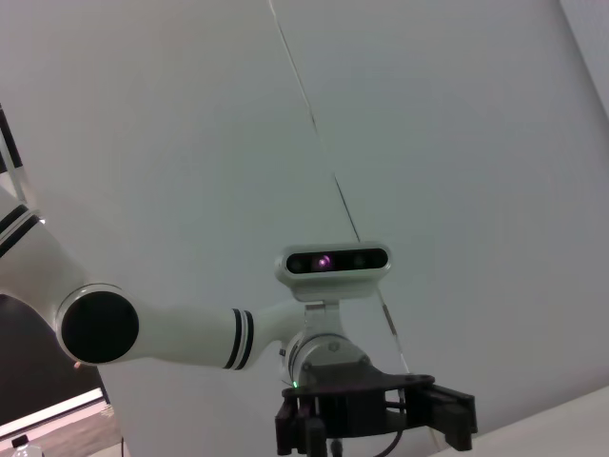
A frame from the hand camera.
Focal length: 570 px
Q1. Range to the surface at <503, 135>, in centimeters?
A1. 89 centimeters

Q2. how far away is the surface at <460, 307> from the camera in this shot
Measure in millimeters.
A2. 876 millimeters

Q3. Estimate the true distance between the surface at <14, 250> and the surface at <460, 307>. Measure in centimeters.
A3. 63 centimeters

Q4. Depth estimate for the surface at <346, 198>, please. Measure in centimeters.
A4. 88 centimeters

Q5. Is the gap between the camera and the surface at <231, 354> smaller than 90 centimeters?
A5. yep

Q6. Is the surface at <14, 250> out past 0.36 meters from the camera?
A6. yep

